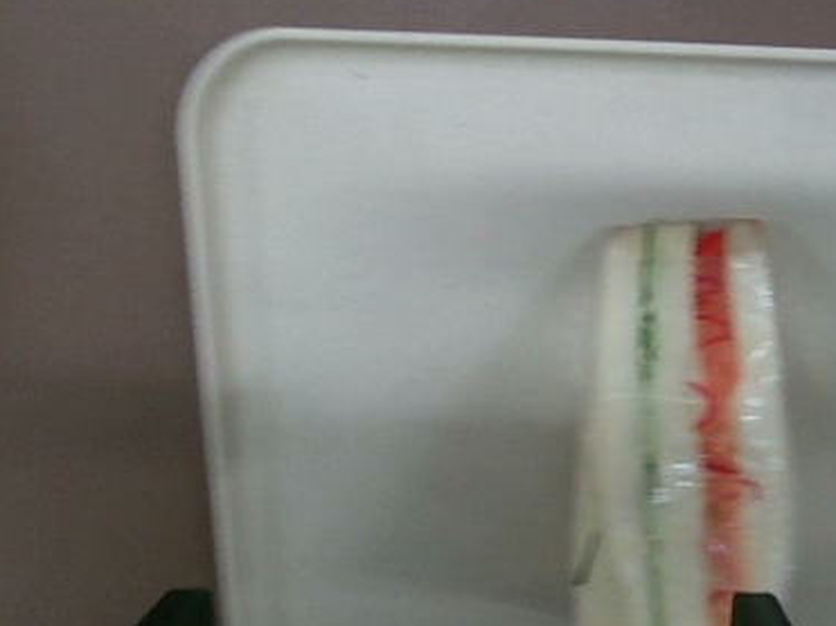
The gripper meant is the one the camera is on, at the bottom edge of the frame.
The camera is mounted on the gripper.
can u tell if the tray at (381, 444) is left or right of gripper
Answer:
Left.
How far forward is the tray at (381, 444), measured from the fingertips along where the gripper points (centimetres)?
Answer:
About 14.0 centimetres.
